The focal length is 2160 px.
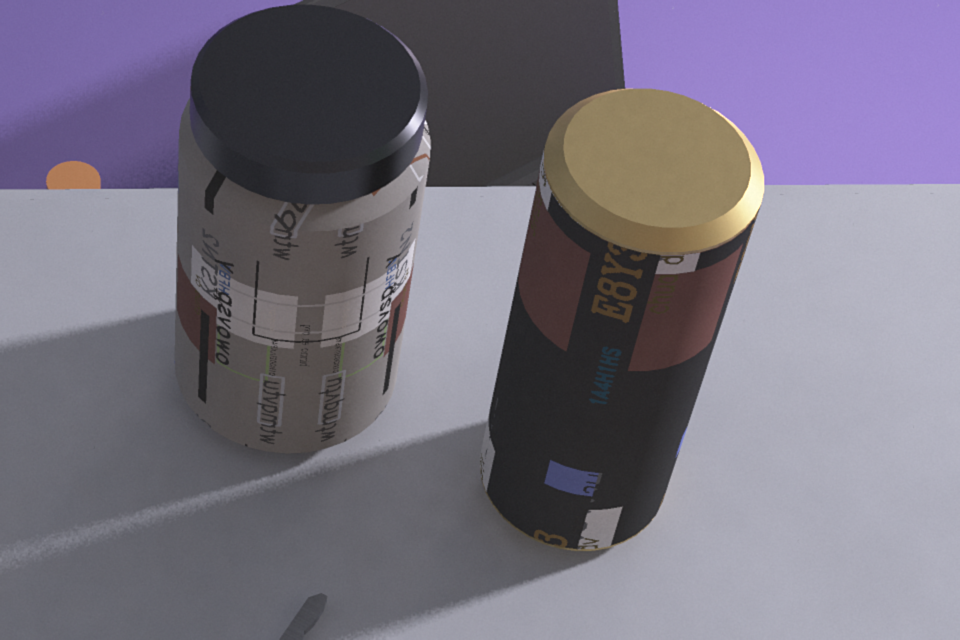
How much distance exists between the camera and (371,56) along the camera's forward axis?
54.0 centimetres

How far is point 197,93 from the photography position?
1.724 feet

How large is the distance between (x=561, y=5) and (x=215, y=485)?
0.88 m

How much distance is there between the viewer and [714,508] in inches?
24.12

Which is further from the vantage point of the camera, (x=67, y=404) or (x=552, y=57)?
(x=552, y=57)

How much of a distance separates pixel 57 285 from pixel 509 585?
163 mm

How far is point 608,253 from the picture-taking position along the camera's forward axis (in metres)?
0.50

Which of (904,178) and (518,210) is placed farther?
(904,178)

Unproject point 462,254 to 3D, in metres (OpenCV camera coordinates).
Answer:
(-0.005, -0.020, 0.661)

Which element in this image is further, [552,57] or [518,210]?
[552,57]

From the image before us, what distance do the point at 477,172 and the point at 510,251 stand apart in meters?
0.78

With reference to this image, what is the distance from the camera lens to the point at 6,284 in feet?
2.08

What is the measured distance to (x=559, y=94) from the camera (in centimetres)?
146.3

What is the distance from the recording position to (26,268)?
63.7 cm

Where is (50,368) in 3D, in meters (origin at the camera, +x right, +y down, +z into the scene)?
(-0.122, 0.014, 0.615)

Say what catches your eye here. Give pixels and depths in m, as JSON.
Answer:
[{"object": "can", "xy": [615, 312], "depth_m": 0.514}]

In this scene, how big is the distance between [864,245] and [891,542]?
11.2 centimetres

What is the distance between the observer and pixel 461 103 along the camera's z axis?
1.41m
